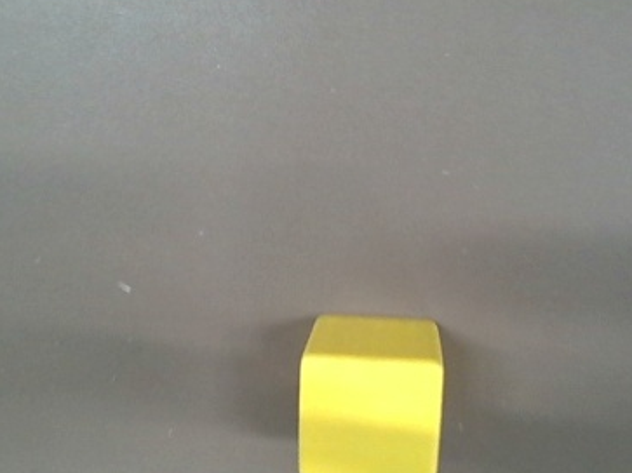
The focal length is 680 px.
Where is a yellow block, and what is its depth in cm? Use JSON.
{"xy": [369, 369], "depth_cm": 23.2}
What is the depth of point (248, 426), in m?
0.295
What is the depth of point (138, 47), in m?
0.265
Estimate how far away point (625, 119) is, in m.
0.247
